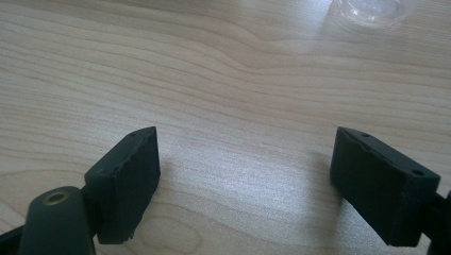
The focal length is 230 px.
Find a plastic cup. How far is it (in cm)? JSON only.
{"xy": [374, 13], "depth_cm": 15.6}
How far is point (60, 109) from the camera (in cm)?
12.1
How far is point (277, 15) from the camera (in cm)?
15.7
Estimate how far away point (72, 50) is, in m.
0.14
